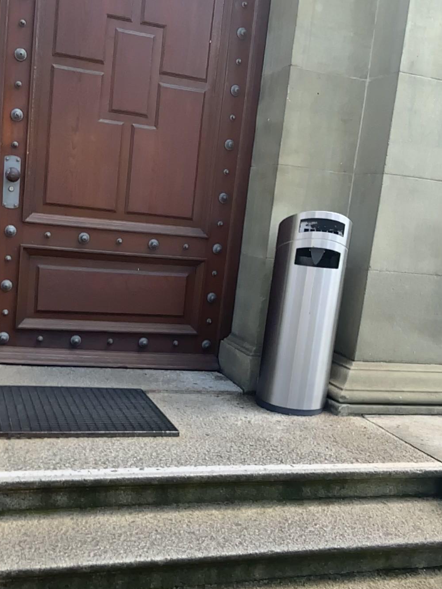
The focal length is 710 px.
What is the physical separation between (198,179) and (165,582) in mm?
2475

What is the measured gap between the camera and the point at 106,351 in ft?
13.5

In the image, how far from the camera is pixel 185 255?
4255mm

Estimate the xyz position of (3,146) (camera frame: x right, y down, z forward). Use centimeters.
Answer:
(-116, -79, 378)

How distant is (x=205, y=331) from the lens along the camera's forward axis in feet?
14.4

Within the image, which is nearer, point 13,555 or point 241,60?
point 13,555

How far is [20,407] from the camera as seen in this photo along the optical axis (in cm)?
312

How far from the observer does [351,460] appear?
312 cm

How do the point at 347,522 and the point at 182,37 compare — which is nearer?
the point at 347,522

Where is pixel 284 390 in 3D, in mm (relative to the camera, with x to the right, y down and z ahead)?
(330, 499, 3641)

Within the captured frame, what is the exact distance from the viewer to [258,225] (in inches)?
159

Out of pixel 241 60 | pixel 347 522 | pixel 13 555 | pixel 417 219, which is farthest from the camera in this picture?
pixel 241 60

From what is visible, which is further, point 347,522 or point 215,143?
point 215,143

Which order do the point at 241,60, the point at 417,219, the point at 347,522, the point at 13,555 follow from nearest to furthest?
the point at 13,555
the point at 347,522
the point at 417,219
the point at 241,60

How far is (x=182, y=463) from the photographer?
2.76 metres

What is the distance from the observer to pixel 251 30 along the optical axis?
415 cm

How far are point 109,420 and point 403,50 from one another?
243cm

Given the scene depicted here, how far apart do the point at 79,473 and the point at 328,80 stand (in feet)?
8.29

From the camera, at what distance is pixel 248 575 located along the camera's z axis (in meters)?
2.50

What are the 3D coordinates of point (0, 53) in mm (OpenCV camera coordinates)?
(-1139, -1242, 3685)

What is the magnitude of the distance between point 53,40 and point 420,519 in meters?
3.01

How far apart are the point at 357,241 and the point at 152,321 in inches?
51.1

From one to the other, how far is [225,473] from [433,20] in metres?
2.59
